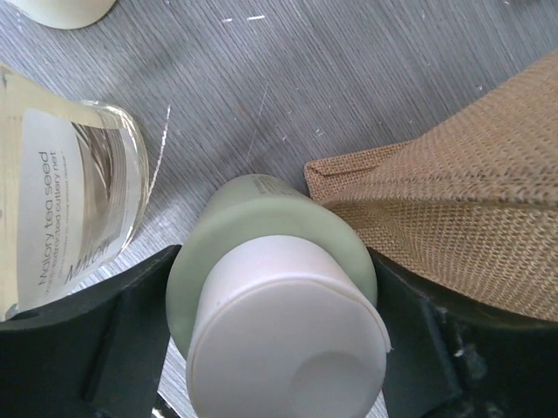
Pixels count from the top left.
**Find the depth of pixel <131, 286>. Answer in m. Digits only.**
0.097

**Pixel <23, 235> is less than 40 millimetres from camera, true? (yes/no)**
no

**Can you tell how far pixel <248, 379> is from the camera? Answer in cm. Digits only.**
7.4

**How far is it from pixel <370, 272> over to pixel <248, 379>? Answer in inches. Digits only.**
2.1

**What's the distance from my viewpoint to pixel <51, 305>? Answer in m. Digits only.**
0.084

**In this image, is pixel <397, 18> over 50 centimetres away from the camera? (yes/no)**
no

